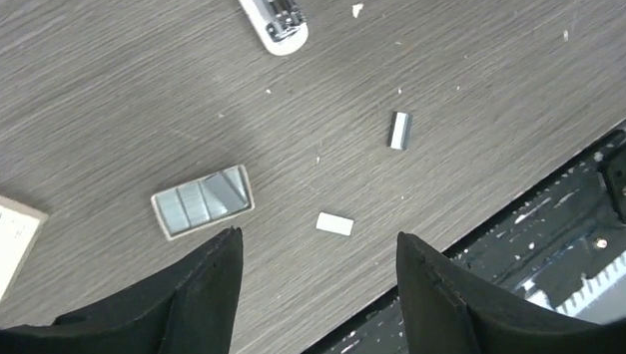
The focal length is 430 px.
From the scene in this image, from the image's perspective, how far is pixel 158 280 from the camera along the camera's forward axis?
9.7 cm

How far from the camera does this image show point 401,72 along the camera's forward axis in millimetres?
308

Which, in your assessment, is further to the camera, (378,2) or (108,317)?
(378,2)

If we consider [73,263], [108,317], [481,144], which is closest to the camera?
[108,317]

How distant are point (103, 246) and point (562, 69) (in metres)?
0.369

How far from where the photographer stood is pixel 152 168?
10.50 inches

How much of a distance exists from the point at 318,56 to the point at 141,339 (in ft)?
0.813

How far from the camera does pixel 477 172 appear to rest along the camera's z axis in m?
0.338

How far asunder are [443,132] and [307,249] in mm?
135

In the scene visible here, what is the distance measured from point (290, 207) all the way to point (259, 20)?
122 millimetres

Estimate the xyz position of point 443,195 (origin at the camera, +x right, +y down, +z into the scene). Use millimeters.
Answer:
(101, 15, 331)

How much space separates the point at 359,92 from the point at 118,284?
0.201 m

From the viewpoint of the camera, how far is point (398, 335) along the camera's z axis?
33.3cm

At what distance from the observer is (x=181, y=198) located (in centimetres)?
26.2

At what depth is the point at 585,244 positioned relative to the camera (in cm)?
37.6

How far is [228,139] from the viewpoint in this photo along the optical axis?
10.94 inches

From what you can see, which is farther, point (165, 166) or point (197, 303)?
point (165, 166)

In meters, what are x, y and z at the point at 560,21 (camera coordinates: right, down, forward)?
(0.200, -0.126, 0.343)

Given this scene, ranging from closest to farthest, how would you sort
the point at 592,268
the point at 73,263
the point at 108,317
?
the point at 108,317 → the point at 73,263 → the point at 592,268

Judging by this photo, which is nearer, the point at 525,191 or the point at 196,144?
the point at 196,144

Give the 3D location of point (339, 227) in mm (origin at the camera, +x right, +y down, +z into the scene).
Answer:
(19, 36, 306)

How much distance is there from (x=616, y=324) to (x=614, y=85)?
1.362 ft

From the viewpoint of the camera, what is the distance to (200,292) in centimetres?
9.8
